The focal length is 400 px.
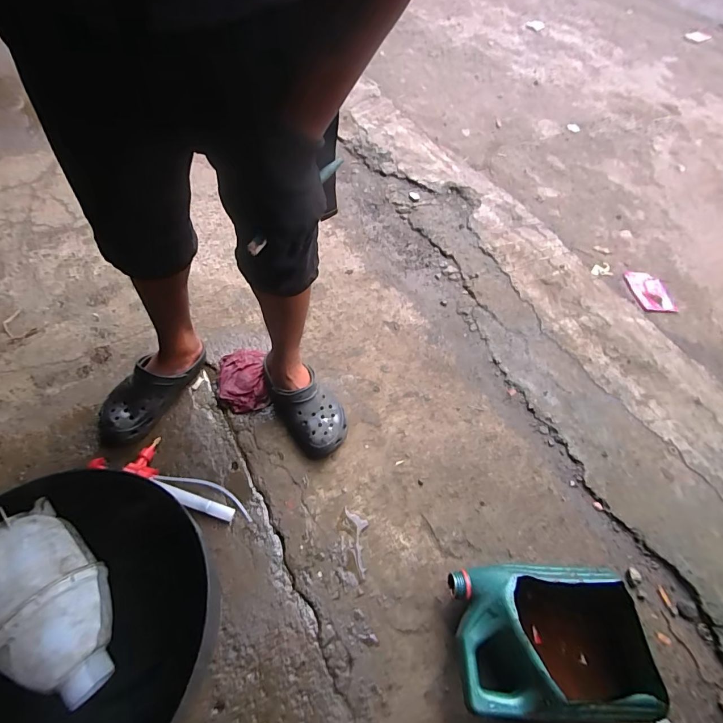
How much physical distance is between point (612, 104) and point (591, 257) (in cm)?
117.2

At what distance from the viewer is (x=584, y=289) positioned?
118.6 centimetres

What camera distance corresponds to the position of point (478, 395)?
3.234 ft

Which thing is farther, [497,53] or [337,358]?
[497,53]

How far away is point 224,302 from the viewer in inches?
40.20

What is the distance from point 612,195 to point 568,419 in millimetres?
1018

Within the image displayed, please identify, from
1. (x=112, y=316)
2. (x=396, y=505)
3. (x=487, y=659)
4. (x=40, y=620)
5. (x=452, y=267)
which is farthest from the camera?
(x=452, y=267)

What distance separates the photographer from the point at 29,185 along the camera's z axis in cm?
117.9

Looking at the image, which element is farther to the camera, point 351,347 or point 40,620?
point 351,347

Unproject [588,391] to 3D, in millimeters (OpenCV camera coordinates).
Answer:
(558, 71, 1013)

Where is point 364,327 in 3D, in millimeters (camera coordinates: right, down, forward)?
(7, -93, 1044)

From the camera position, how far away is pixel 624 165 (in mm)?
1584

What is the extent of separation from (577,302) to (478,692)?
3.143ft

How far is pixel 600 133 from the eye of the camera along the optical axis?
171.8 cm

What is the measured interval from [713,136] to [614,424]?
175.1cm

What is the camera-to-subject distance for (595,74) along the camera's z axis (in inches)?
78.70

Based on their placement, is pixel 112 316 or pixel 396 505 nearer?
pixel 396 505

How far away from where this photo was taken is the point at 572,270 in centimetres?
122.6

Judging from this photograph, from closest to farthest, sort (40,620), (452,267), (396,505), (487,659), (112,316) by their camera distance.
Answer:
1. (40,620)
2. (487,659)
3. (396,505)
4. (112,316)
5. (452,267)

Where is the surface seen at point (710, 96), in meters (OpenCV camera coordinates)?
(1.761, -1.345, 2.012)

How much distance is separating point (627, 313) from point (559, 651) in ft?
2.870

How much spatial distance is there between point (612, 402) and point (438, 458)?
471 millimetres

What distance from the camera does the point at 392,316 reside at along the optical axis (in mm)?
1086
